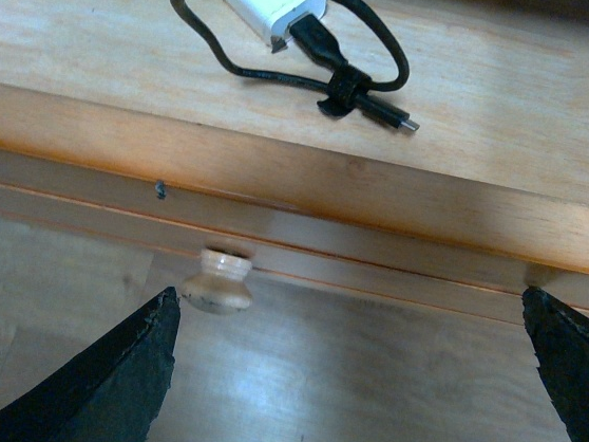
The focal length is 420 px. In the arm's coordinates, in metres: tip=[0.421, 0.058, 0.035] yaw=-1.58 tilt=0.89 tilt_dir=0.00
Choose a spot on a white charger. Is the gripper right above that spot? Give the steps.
White charger: at (269, 7)
Where the gripper would land: (314, 348)
Offset right in the picture: about -0.029 m
Offset up in the picture: about 0.144 m
Picture right, in the arm's axes = (cos(yaw), sin(yaw)) = (cos(-1.58), sin(-1.58)) = (-0.009, -1.000)
Picture up, in the arm's axes = (-sin(yaw), cos(yaw)) = (1.000, -0.009)
Move = offset right * picture right + offset up * picture up = -0.029 * (-0.009, -1.000) + 0.144 * (1.000, -0.009) = (0.144, 0.028) m
Goal = tip + move = (0.421, 0.058) + (0.144, 0.028) = (0.565, 0.086) m
Length of the move = sqrt(0.144^2 + 0.028^2) = 0.147 m
Lined up (within 0.02 m)? 0.147 >= 0.02, so no
